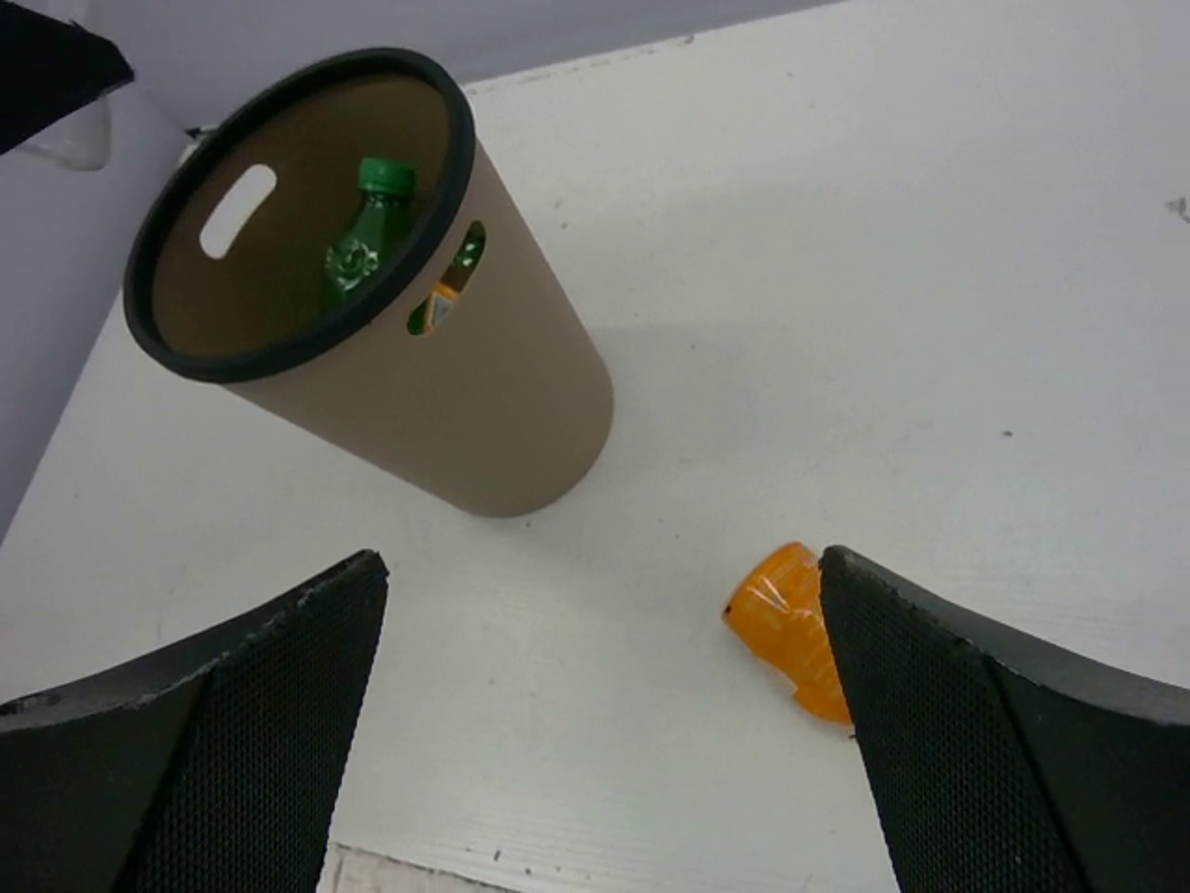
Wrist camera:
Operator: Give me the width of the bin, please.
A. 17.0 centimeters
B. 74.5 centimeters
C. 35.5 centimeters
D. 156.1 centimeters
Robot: A.
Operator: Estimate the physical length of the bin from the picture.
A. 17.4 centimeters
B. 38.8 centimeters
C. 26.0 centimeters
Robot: C.
